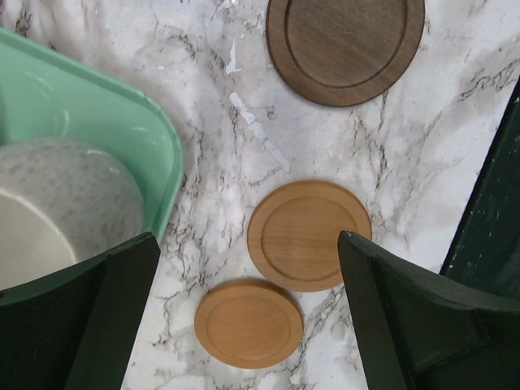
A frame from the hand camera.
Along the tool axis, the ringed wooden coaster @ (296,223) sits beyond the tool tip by 0.050 metres.
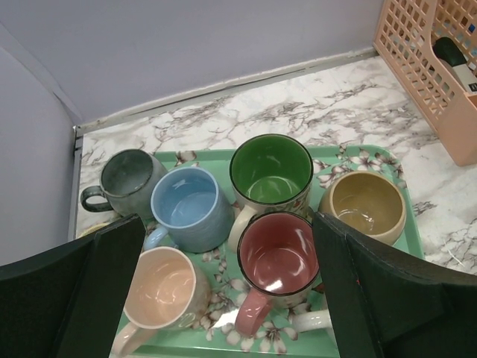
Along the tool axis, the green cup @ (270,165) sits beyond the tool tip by 0.210 metres.
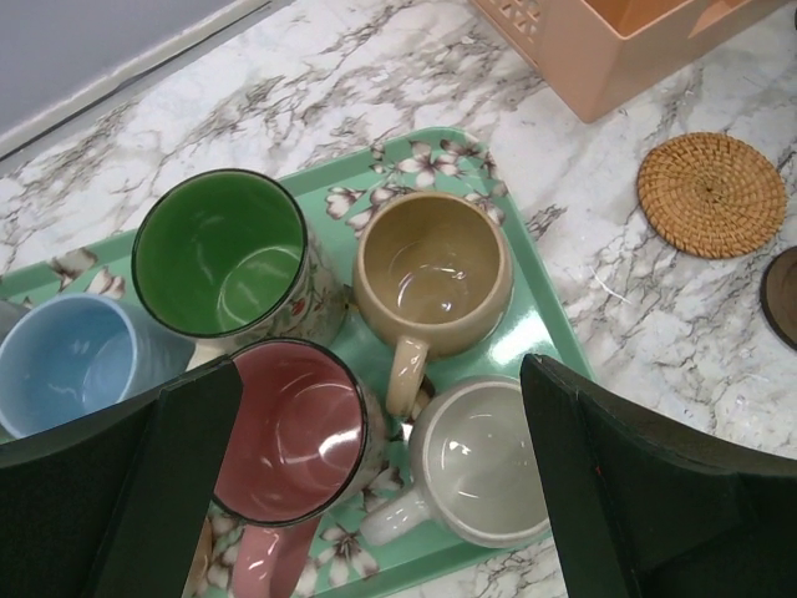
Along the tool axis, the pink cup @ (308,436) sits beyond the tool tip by 0.064 metres.
